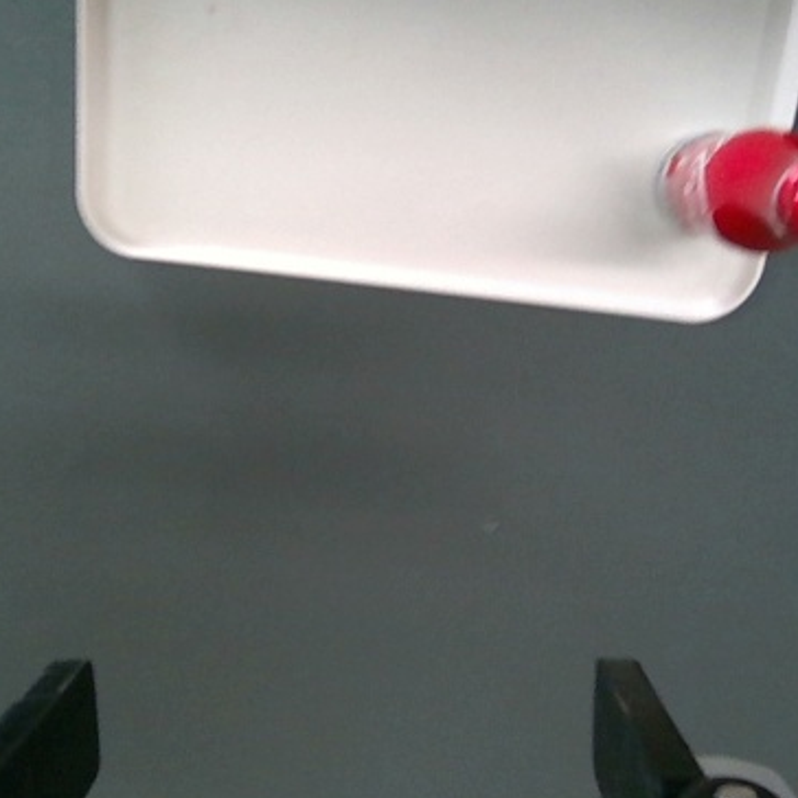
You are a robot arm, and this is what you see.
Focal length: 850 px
approach-axis distance from fingertips to the bottle at (766, 191): 176 mm
wrist-cam vertical offset from the gripper axis to the bottle at (766, 191): up: 104 mm
the bottle at (766, 191) side relative to gripper (left/right): right
